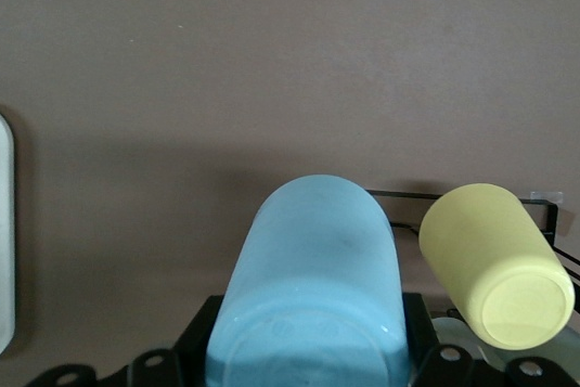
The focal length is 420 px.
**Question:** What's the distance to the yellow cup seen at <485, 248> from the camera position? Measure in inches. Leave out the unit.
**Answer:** 8.9

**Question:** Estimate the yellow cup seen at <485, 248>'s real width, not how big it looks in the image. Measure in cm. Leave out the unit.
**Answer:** 6.1

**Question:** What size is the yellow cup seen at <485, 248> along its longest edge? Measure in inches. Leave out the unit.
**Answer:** 3.9

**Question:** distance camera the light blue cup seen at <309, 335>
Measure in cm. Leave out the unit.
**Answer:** 11.1

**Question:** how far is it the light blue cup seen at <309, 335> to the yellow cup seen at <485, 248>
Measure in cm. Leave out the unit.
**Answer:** 14.4

